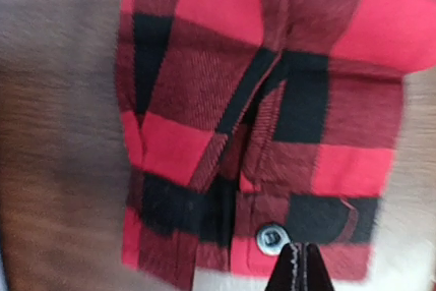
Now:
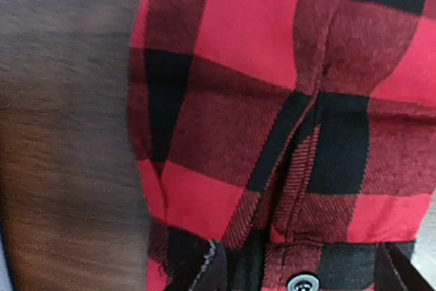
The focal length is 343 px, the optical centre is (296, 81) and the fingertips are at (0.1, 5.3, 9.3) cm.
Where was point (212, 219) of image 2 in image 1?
[184, 162]
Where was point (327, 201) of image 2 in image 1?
[292, 150]
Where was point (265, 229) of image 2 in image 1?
[235, 179]
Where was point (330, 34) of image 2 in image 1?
out of view
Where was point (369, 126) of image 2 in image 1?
[330, 81]
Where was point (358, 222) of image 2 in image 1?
[322, 172]
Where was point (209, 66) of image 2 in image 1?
[188, 27]
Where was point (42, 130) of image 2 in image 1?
[36, 90]
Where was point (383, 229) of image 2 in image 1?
[347, 181]
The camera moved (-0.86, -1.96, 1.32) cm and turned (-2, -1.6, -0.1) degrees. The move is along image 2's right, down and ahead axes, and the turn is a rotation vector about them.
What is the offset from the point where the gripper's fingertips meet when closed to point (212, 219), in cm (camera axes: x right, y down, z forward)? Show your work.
Match in image 1: (184, 162)
Lens distortion: too large to triangulate
Depth ≈ 10.6 cm
Right of the camera ≈ -2.8 cm
Down from the camera ≈ 4.6 cm
Offset = (right, down, depth) − fingertips = (-2.8, 4.6, 10.6) − (0.1, 5.3, 9.3) = (-2.9, -0.7, 1.3) cm
Between the fingers? maybe
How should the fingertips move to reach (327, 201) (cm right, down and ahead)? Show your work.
Match in image 1: (292, 150)
Lens distortion: too large to triangulate
Depth ≈ 10.8 cm
Right of the camera ≈ 1.0 cm
Down from the camera ≈ 4.0 cm
Offset = (right, down, depth) − fingertips = (1.0, 4.0, 10.8) − (0.1, 5.3, 9.3) = (0.9, -1.3, 1.5) cm
Between the fingers? no
